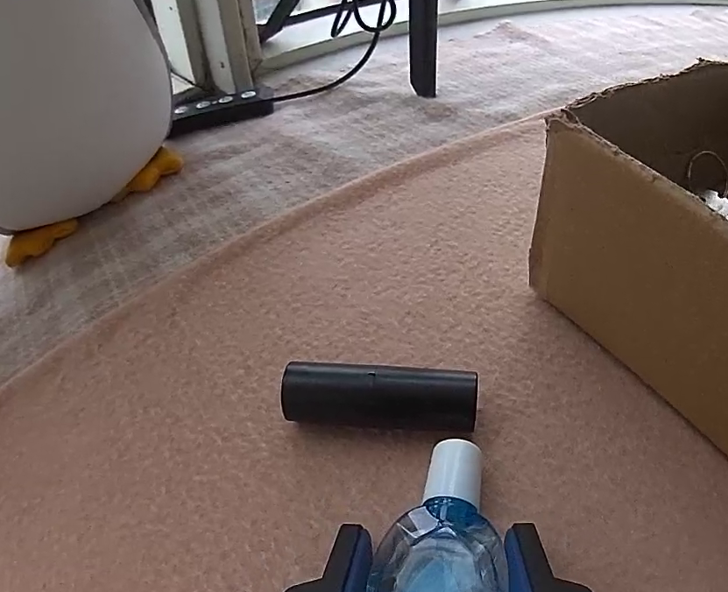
<question>distance from camera to the spot at pixel column 6, row 441? Use a full sentence.</question>
<answer>The camera depth at the spot at pixel column 6, row 441 is 15.5 centimetres.</answer>
<question>How far does the spot at pixel column 620, row 194 lie from the point of view of this shot? Use a full sentence.</question>
<answer>Seen from the camera, the spot at pixel column 620, row 194 lies at a depth of 11.7 centimetres.</answer>
<question>which is nearer, the spot at pixel column 253, row 255 or the spot at pixel column 404, row 467
Use a full sentence.</question>
<answer>Weighing the spot at pixel column 253, row 255 against the spot at pixel column 404, row 467 for camera distance, the nearer is the spot at pixel column 404, row 467.</answer>
<question>distance from camera to the spot at pixel column 396, row 542? Use a full sentence.</question>
<answer>The spot at pixel column 396, row 542 has a depth from the camera of 10.6 centimetres.</answer>
<question>Find the distance between the spot at pixel column 376, row 396 and the camera. Use a full sentence.</question>
<answer>The distance from the camera to the spot at pixel column 376, row 396 is 13.5 centimetres.</answer>
<question>Along the viewing direction, how far away is the spot at pixel column 574, row 389? Use a full sentence.</question>
<answer>From where the picture was taken, the spot at pixel column 574, row 389 is about 14.4 centimetres away.</answer>
<question>Distance, the spot at pixel column 620, row 194 to the spot at pixel column 396, row 542? Use a full sentence.</question>
<answer>The spot at pixel column 620, row 194 and the spot at pixel column 396, row 542 are 9.5 centimetres apart.</answer>
<question>How long would a straight line from the spot at pixel column 376, row 396 to the spot at pixel column 253, row 255 be? Use a full sentence.</question>
<answer>Between the spot at pixel column 376, row 396 and the spot at pixel column 253, row 255, the distance is 9.1 centimetres.</answer>
